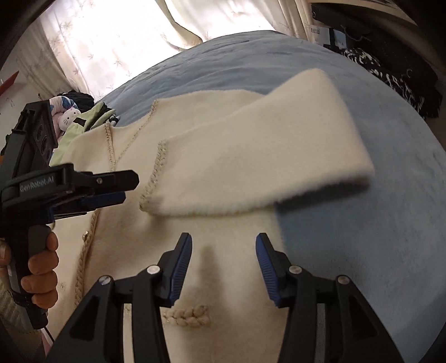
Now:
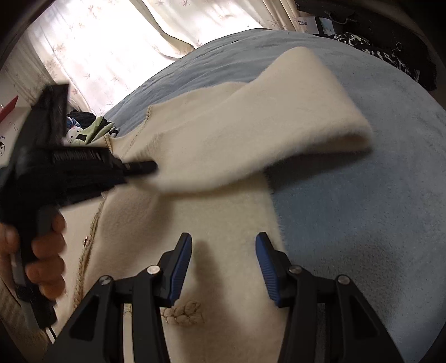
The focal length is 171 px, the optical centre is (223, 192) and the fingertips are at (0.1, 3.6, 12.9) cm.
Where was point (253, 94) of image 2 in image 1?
[267, 113]
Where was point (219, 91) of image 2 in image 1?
[230, 98]
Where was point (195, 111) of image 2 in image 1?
[205, 115]
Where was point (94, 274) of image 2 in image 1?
[96, 272]
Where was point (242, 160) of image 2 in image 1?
[253, 184]
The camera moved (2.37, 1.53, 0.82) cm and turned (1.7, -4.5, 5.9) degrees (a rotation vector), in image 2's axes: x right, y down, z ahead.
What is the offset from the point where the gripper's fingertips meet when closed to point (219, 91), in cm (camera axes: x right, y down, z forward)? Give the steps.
In image 1: (230, 98)
Lens distortion: significant, but it mostly cancels in the depth
Corrected for the turn = (230, 98) rotated by (-1.7, 4.5, -5.9) degrees = (234, 103)
Shift in x = 234 − 219 = 15 px
Pixels from centre = 234 − 223 = 11 px
Depth = (focal length × move right − pixels from centre × move ahead) / shift = (171 × 2.37 − 11 × 0.82) / 15 = (405.27 − 9.02) / 15 = 396.25 / 15 = 26.4 cm
Right of the camera ≈ -0.7 cm
Down from the camera ≈ -17.8 cm
Offset = (right, down, depth) − fingertips = (-0.7, -17.8, 26.4) − (0.1, 3.6, 12.9) = (-0.8, -21.4, 13.5) cm
Would closing now pinch that exact spot? no
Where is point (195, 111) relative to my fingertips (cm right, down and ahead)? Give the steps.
In image 1: (205, 115)
Lens distortion: small
Corrected for the turn = (205, 115) rotated by (-1.7, 4.5, -5.9) degrees = (211, 123)
Shift in x = 211 − 195 = 16 px
Pixels from centre = 211 − 223 = -12 px
Depth = (focal length × move right − pixels from centre × move ahead) / shift = (171 × 2.37 − (-12) × 0.82) / 16 = (405.27 − (-9.84)) / 16 = 415.11 / 16 = 25.9 cm
Right of the camera ≈ -4.7 cm
Down from the camera ≈ -13.4 cm
Offset = (right, down, depth) − fingertips = (-4.7, -13.4, 25.9) − (0.1, 3.6, 12.9) = (-4.8, -17.0, 13.0) cm
Would closing now pinch that exact spot? no
